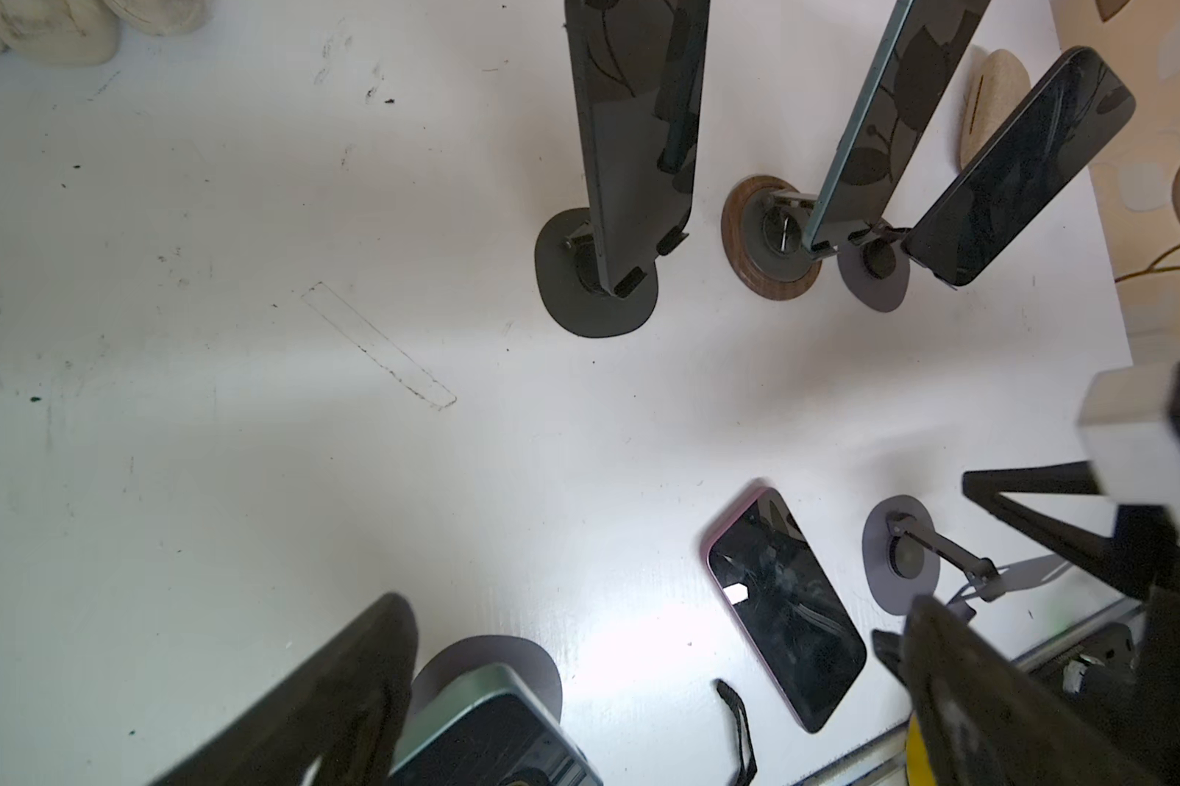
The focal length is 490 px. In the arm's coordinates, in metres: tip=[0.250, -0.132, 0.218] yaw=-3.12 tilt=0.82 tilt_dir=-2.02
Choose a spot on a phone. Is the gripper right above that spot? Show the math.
Phone: at (763, 563)
Spot straight below the gripper: (499, 525)
Offset right in the image ≈ 0.168 m
Offset up in the image ≈ -0.029 m
Image right, in the arm's axes = (cos(yaw), sin(yaw)) = (cos(-3.12), sin(-3.12)) = (-1.000, -0.022)
Image up, in the arm's axes = (-sin(yaw), cos(yaw)) = (0.022, -1.000)
Move = offset right · image right + offset up · image up = 0.168 · (-1.000, -0.022) + (-0.029) · (0.022, -1.000) = (-0.169, 0.025) m
Target = tip + move = (0.250, -0.132) + (-0.169, 0.025) = (0.081, -0.107) m
Distance to move = √((-0.169)² + 0.025²) = 0.171 m
Lined up (within 0.02 m)? 0.171 ≥ 0.02, so no
